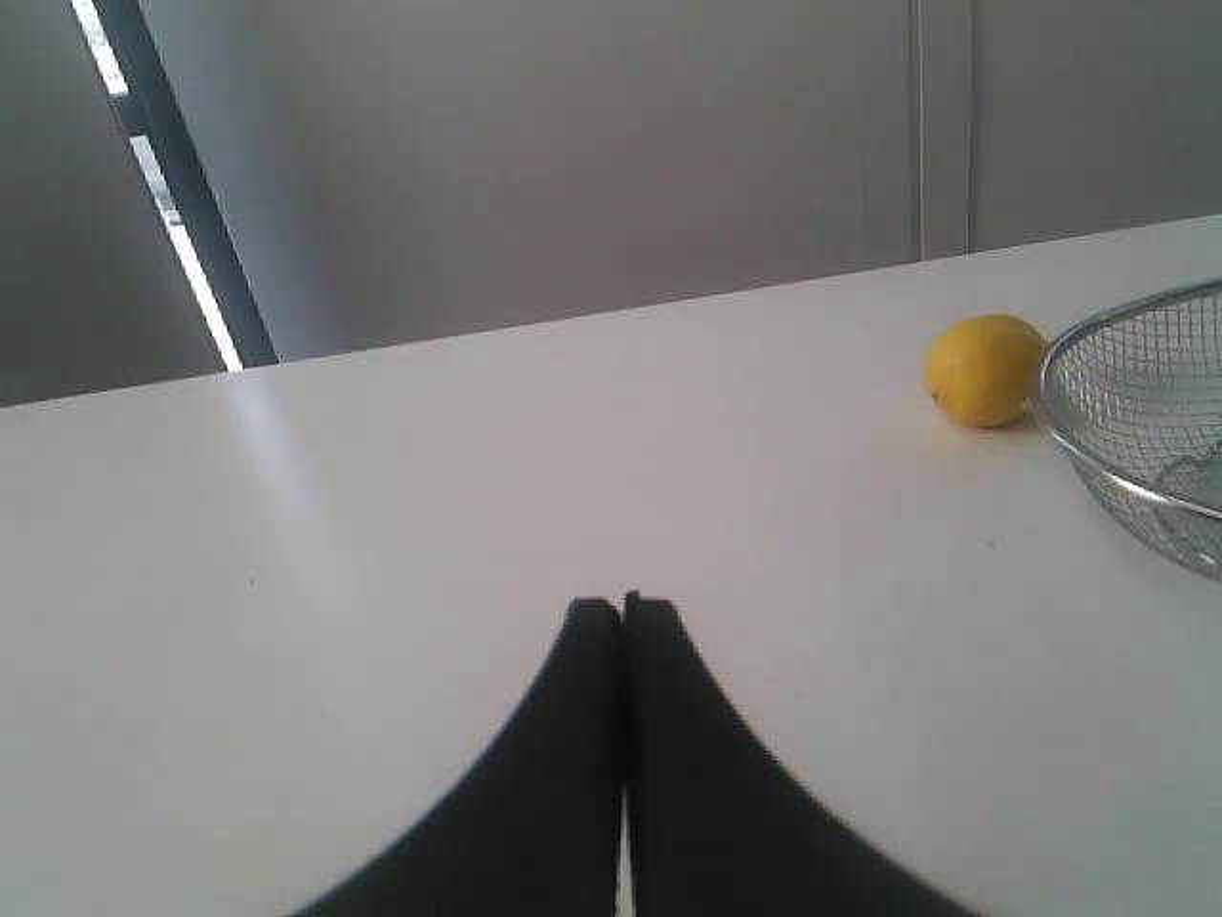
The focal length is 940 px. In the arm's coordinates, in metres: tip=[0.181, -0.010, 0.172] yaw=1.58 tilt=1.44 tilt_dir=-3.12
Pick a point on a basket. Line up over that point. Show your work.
Basket: at (1127, 400)
Going straight down, the gripper lands: below the image
Gap right in the image ≈ 0.242 m
Gap up in the image ≈ 0.334 m
Image right, in the arm's axes = (cos(yaw), sin(yaw)) = (cos(1.58), sin(1.58)) = (-0.009, 1.000)
Image up, in the arm's axes = (-sin(yaw), cos(yaw)) = (-1.000, -0.009)
Move = gap right × image right + gap up × image up = 0.242 × (-0.009, 1.000) + 0.334 × (-1.000, -0.009) = (-0.336, 0.239) m
Goal = tip + move = (0.181, -0.010) + (-0.336, 0.239) = (-0.155, 0.229) m
Length of the move = √((-0.336)² + 0.239²) = 0.412 m
Lined up to begin with (within 0.02 m)? 0.412 ≥ 0.02, so no
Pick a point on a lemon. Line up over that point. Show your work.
Lemon: at (982, 363)
Going straight down, the gripper lands: below the image
Gap right in the image ≈ 0.168 m
Gap up in the image ≈ 0.331 m
Image right, in the arm's axes = (cos(yaw), sin(yaw)) = (cos(1.58), sin(1.58)) = (-0.009, 1.000)
Image up, in the arm's axes = (-sin(yaw), cos(yaw)) = (-1.000, -0.009)
Move = gap right × image right + gap up × image up = 0.168 × (-0.009, 1.000) + 0.331 × (-1.000, -0.009) = (-0.333, 0.165) m
Goal = tip + move = (0.181, -0.010) + (-0.333, 0.165) = (-0.152, 0.155) m
Length of the move = √((-0.333)² + 0.165²) = 0.372 m
Lined up to begin with (within 0.02 m)? 0.372 ≥ 0.02, so no
